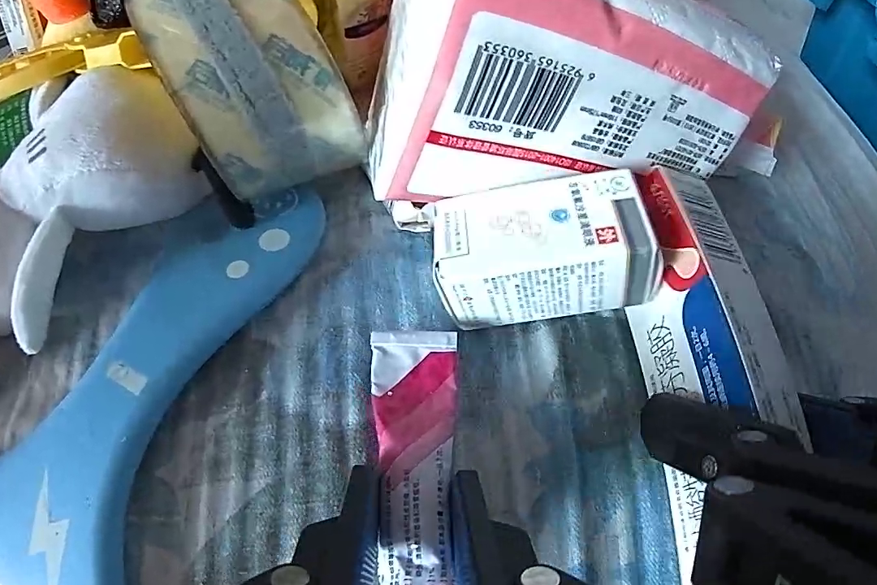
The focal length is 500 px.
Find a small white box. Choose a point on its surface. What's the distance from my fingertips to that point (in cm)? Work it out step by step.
Where the fingertips would meet: at (407, 487), depth: about 13.1 cm
Small white box: at (540, 253), depth: about 12.6 cm
Forward = object depth - fingertip depth = 12.6 - 13.1 = -0.5 cm
Right of the fingertips: about 3.5 cm
Down from the fingertips: about -6.2 cm
Total distance = sqrt(forward^2 + right^2 + down^2) = sqrt((-0.5)^2 + 3.5^2 + (-6.2)^2) = 7.1 cm
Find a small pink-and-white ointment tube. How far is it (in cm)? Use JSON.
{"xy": [416, 425], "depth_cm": 12.6}
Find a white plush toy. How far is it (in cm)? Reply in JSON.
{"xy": [86, 181], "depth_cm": 12.1}
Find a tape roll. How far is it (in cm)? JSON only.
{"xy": [247, 65], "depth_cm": 11.3}
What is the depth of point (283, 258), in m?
0.153
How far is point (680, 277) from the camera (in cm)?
12.3
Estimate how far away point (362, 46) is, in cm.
15.0
